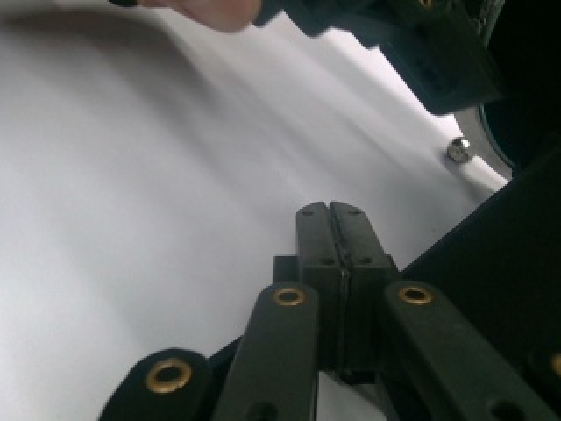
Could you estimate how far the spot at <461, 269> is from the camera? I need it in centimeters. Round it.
8
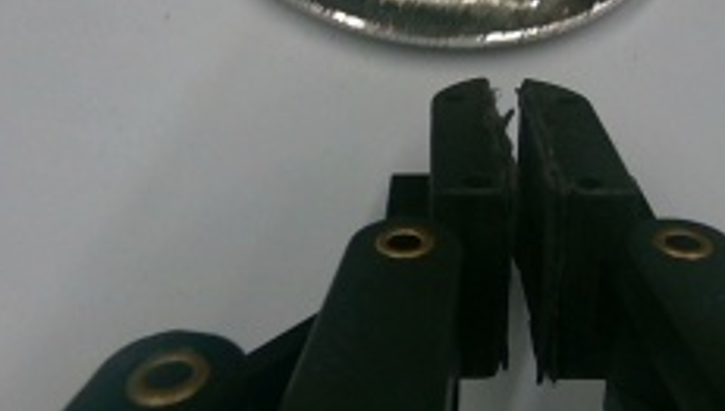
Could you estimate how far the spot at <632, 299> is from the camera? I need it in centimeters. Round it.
7
